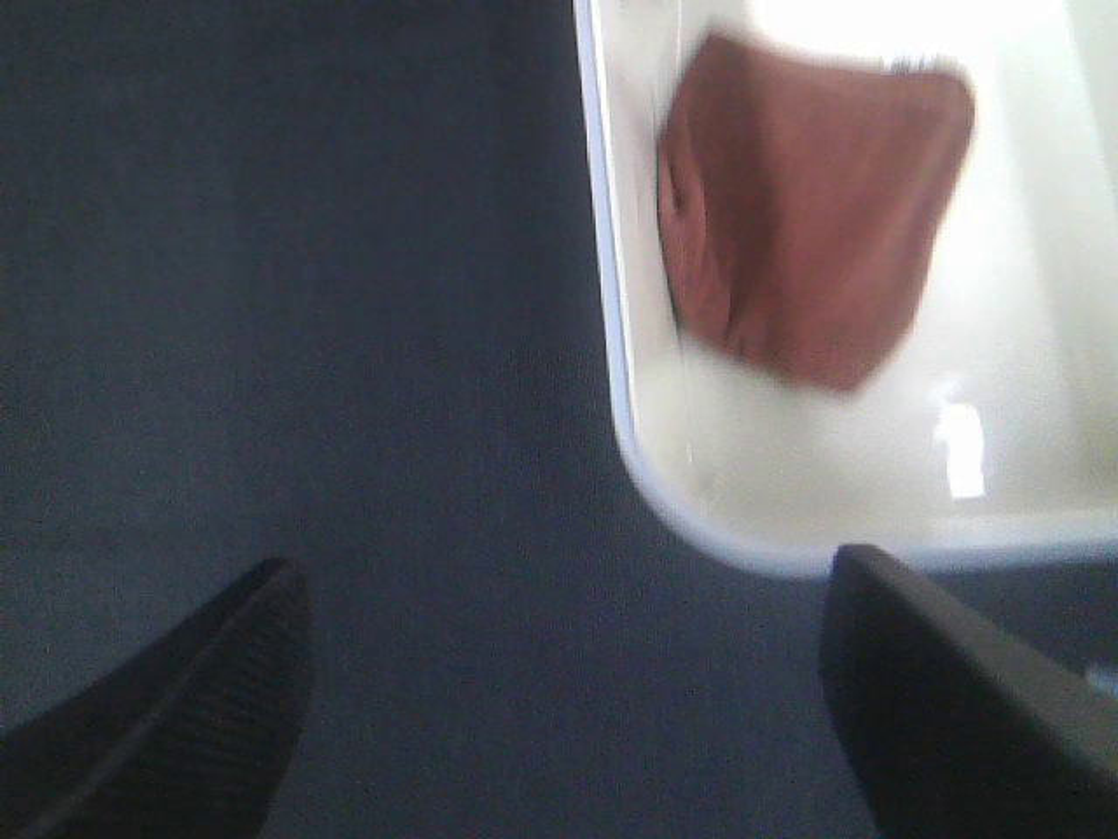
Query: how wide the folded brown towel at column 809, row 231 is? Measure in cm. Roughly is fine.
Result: Approx. 14 centimeters
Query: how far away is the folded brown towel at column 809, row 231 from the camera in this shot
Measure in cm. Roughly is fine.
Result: Approx. 44 centimeters
